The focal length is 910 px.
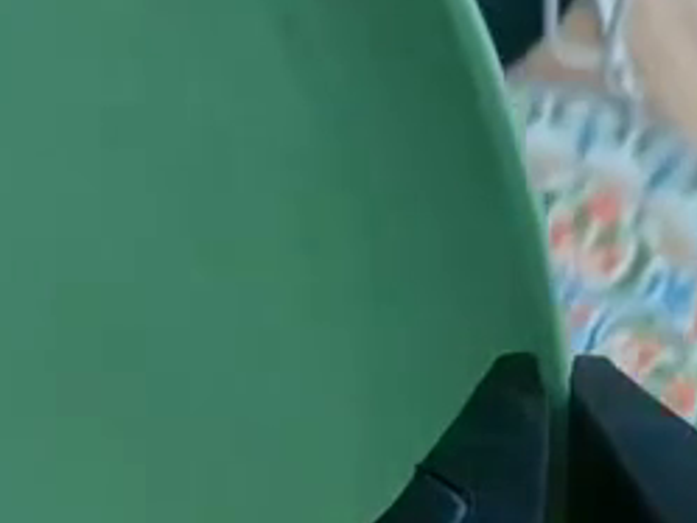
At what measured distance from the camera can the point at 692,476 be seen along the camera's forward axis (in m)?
0.071

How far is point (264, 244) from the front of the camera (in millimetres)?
126

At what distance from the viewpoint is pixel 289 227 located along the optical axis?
0.124m

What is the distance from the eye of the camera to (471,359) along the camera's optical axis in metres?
0.115

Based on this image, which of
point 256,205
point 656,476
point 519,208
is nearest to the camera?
point 656,476

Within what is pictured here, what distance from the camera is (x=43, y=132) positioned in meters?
0.130

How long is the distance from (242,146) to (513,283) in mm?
41

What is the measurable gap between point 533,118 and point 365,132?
10.96 inches

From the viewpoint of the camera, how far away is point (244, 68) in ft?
0.390

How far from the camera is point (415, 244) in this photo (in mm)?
115

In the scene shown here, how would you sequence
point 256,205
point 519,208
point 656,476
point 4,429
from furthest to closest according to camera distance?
1. point 4,429
2. point 256,205
3. point 519,208
4. point 656,476

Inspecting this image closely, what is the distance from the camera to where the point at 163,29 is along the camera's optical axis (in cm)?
12.1

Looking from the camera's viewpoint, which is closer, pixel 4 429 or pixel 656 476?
pixel 656 476

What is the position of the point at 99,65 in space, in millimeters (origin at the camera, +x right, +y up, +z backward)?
(-32, 26, -125)

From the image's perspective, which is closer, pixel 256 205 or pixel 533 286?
pixel 533 286

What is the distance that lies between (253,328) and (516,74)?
0.300 metres

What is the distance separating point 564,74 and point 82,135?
0.312m

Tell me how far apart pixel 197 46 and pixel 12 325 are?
5.1 centimetres

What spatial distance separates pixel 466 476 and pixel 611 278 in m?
0.301

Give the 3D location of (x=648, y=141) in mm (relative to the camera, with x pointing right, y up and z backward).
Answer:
(132, 53, -386)

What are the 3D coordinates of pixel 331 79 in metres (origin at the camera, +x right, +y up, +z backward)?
(-0.002, 0.022, -0.114)

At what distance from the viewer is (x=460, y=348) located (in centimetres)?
11.5

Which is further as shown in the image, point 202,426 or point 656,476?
point 202,426
